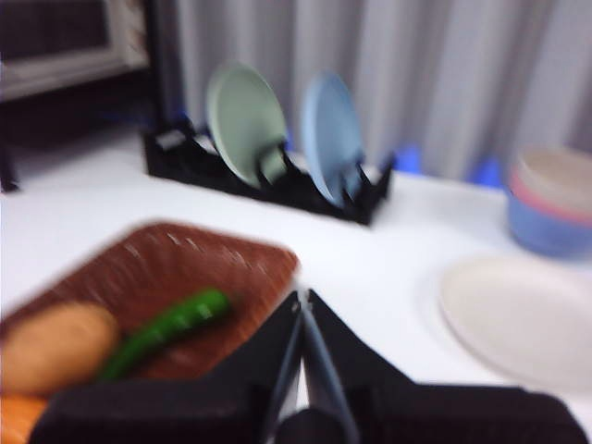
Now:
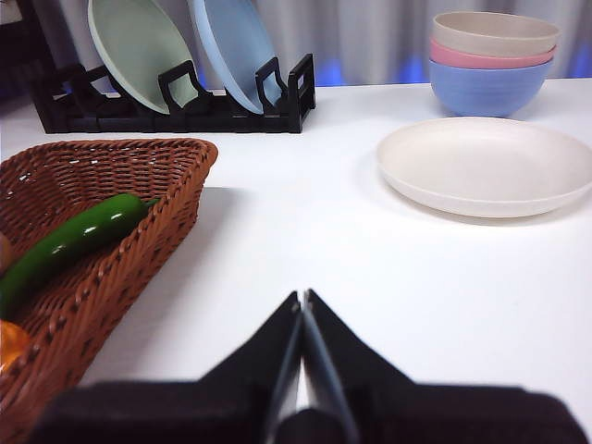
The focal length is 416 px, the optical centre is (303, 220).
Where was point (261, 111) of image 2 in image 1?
[339, 204]
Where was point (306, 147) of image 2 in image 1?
[374, 245]
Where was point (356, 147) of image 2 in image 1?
[422, 259]
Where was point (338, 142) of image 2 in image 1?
[405, 249]
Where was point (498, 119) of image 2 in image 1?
[566, 269]
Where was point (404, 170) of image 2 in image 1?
[465, 305]
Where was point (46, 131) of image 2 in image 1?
[147, 173]
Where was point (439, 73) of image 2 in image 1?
[516, 207]
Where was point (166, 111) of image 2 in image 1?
[254, 182]
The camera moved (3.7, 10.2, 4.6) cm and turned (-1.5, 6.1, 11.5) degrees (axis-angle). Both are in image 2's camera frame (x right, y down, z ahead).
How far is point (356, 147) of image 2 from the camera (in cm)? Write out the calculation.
Same point in image 1: (422, 259)
Lens distortion: small
Without the rotation = (422, 259) rotated by (1.5, -6.1, -11.5) degrees = (380, 228)
Parallax in y = 228 - 147 = 81 px
Pixels from centre = 228 - 220 = 8 px
Depth = (focal length * move down - pixels from centre * move ahead) / parallax = (416 * 10.2 - 8 * 4.6) / 81 = (4243.2 - 36.8) / 81 = 4206.4 / 81 = 51.9 cm
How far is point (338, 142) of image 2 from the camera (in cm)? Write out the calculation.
Same point in image 1: (405, 249)
Lens distortion: small
Without the rotation = (405, 249) rotated by (1.5, -6.1, -11.5) degrees = (362, 222)
Parallax in y = 222 - 142 = 80 px
Pixels from centre = 222 - 220 = 2 px
Depth = (focal length * move down - pixels from centre * move ahead) / parallax = (416 * 10.2 - 2 * 4.6) / 80 = (4243.2 - 9.2) / 80 = 4234 / 80 = 52.9 cm
